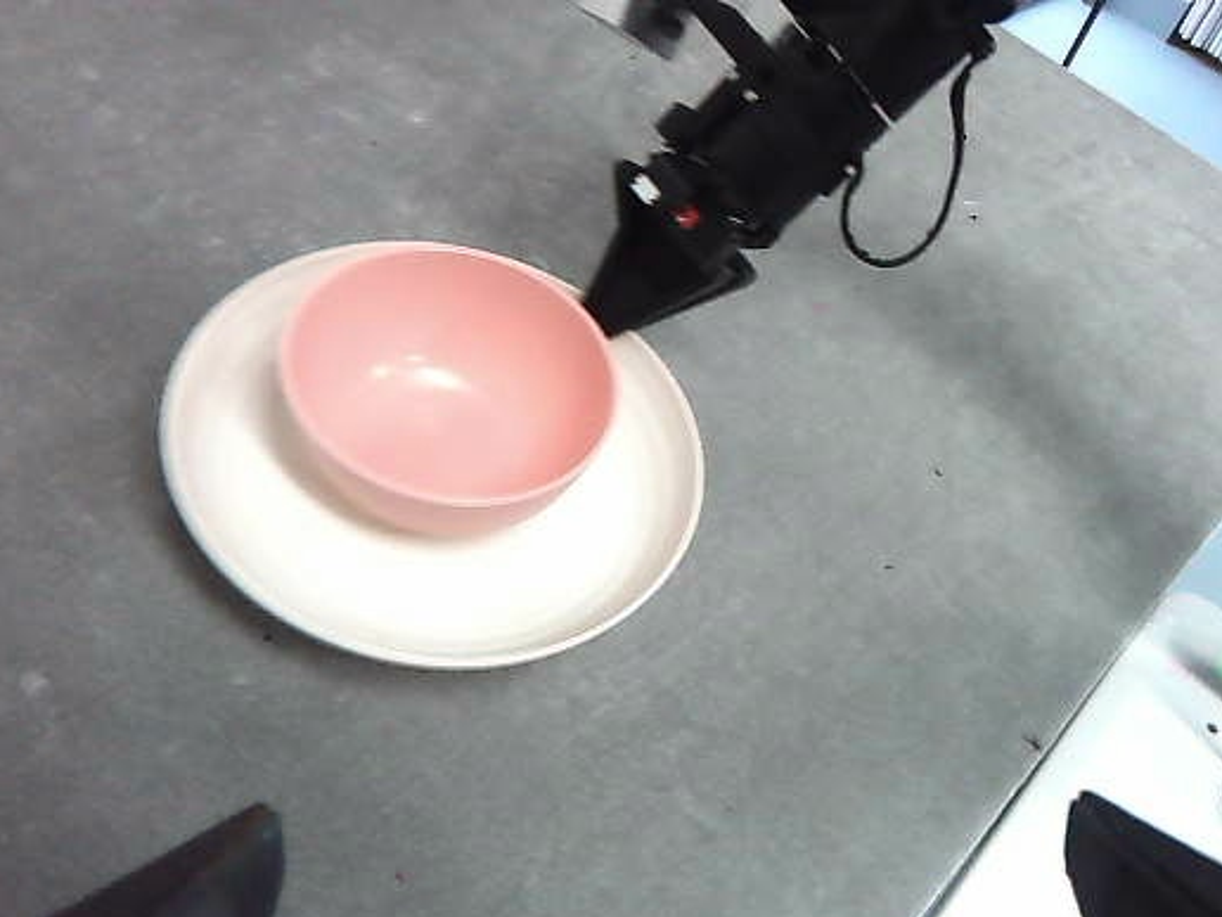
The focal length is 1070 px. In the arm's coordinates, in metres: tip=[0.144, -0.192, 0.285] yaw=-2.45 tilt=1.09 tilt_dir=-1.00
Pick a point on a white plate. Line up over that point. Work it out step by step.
White plate: pixel (522, 593)
Going straight down, the gripper lands: below the picture
Offset right in the picture ≈ -0.015 m
Offset up in the picture ≈ 0.230 m
Picture right, in the arm's axes = (cos(yaw), sin(yaw)) = (cos(-2.45), sin(-2.45)) = (-0.770, -0.638)
Picture up, in the arm's axes = (-sin(yaw), cos(yaw)) = (0.638, -0.770)
Move = offset right × picture right + offset up × picture up = -0.015 × (-0.770, -0.638) + 0.230 × (0.638, -0.770) = (0.158, -0.168) m
Target = tip + move = (0.144, -0.192) + (0.158, -0.168) = (0.302, -0.360) m
Distance to move = √(0.158² + (-0.168)²) = 0.231 m
Lined up to begin with (within 0.02 m)? 0.231 ≥ 0.02, so no
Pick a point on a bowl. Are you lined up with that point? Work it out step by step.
Bowl: pixel (448, 373)
Going straight down, the gripper lands: below the picture
Offset right in the picture ≈ -0.059 m
Offset up in the picture ≈ 0.333 m
Picture right, in the arm's axes = (cos(yaw), sin(yaw)) = (cos(-2.45), sin(-2.45)) = (-0.770, -0.638)
Picture up, in the arm's axes = (-sin(yaw), cos(yaw)) = (0.638, -0.770)
Move = offset right × picture right + offset up × picture up = -0.059 × (-0.770, -0.638) + 0.333 × (0.638, -0.770) = (0.258, -0.219) m
Target = tip + move = (0.144, -0.192) + (0.258, -0.219) = (0.402, -0.411) m
Distance to move = √(0.258² + (-0.219)²) = 0.338 m
Lined up (within 0.02 m)? 0.338 ≥ 0.02, so no
